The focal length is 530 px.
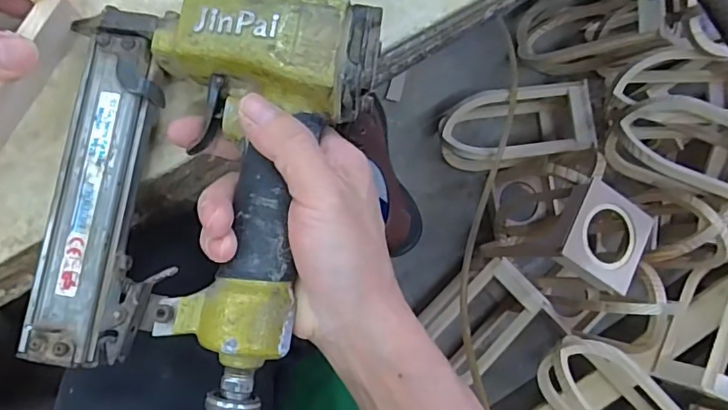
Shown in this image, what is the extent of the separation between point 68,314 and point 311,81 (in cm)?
15.5

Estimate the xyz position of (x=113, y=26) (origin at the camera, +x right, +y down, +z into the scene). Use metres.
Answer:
(-0.122, -0.086, 0.258)

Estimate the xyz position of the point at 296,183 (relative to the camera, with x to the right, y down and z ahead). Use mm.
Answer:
(-29, -9, 227)

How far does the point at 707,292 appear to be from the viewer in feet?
3.236

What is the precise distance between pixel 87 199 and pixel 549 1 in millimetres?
989

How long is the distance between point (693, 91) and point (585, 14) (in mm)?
252

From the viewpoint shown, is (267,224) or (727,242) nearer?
(267,224)

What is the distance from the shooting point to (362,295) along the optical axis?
0.225m

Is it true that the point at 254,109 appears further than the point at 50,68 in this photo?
No

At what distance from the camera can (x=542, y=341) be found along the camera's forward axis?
101.0 cm

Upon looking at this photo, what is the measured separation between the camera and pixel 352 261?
223mm

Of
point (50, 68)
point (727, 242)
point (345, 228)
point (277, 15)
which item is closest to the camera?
point (345, 228)

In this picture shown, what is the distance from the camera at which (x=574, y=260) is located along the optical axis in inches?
29.00

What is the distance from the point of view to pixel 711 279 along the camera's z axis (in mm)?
985

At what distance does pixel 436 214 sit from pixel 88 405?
831mm

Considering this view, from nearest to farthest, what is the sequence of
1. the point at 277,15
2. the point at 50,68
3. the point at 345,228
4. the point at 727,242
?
the point at 345,228 < the point at 277,15 < the point at 50,68 < the point at 727,242

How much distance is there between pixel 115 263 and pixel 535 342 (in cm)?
90.9

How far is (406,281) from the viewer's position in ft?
3.343

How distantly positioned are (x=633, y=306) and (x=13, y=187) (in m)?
0.803

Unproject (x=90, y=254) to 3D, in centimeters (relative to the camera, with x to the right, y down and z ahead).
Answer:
(-12.9, 2.4, 24.2)

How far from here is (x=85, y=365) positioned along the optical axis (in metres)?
0.235

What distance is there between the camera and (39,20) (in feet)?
0.830
